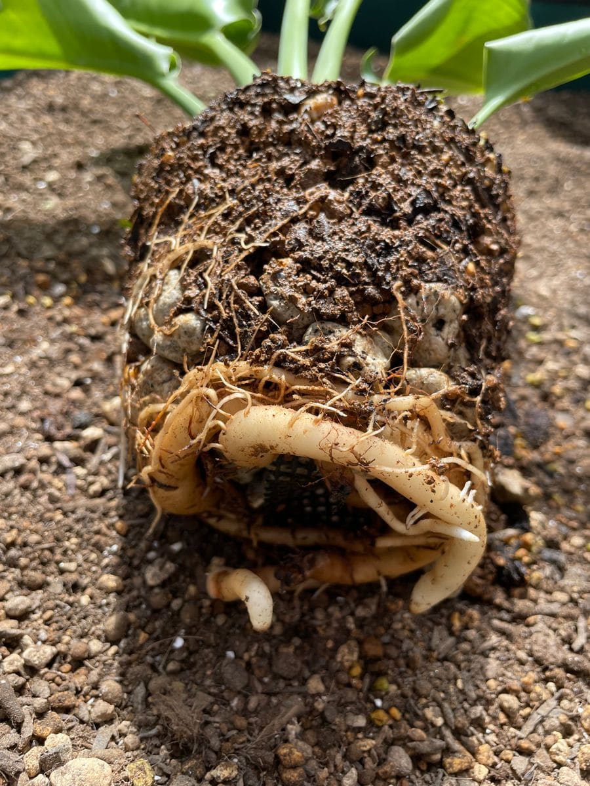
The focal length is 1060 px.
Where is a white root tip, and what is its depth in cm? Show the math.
Location: (244, 593)
Edge pixels: (214, 570), (271, 616)
Apparent size = sqrt((271 - 214)**2 + (616 - 570)**2) = 73 px
Real size ~ 1.8 cm
Distance = focal length * real size / apparent size = 1060 * 1.8 / 73 = 26.1 cm
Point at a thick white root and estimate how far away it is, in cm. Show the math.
Location: (370, 462)
Edge pixels: (243, 410), (481, 551)
Apparent size = sqrt((481 - 243)**2 + (551 - 410)**2) = 277 px
Real size ~ 6.6 cm
Distance = focal length * real size / apparent size = 1060 * 6.6 / 277 = 25.3 cm
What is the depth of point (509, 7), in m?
0.350
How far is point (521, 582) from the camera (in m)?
0.295
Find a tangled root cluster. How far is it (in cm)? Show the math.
Location: (321, 330)
Edge pixels: (309, 86), (329, 581)
Apparent size = sqrt((329 - 309)**2 + (581 - 86)**2) = 495 px
Real size ~ 12.6 cm
Distance = focal length * real size / apparent size = 1060 * 12.6 / 495 = 27.0 cm
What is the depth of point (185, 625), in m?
0.282
